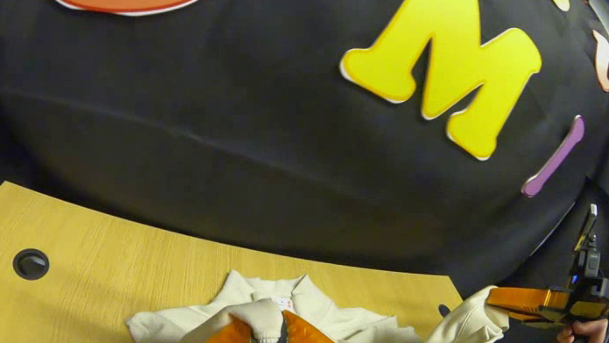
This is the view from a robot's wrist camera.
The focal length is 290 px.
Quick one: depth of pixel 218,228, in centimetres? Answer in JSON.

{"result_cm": 41.3}

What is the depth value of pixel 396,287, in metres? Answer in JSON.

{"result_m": 0.533}

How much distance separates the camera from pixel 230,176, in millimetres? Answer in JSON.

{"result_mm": 365}

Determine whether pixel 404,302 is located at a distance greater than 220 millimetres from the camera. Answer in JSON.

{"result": true}

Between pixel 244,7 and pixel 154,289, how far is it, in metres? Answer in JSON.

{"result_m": 0.402}

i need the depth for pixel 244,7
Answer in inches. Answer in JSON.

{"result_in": 10.0}

